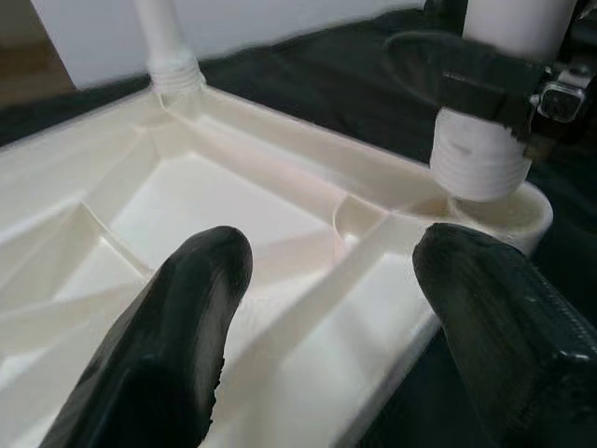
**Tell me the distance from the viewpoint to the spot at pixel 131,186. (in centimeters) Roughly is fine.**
27 cm.

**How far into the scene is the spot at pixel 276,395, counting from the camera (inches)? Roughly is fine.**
6 in.

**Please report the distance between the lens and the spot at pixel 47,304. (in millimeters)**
182 mm.

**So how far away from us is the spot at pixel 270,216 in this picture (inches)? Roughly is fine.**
9 in.

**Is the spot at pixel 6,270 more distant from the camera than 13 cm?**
Yes.

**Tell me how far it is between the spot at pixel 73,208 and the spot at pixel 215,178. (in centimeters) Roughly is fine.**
9 cm.

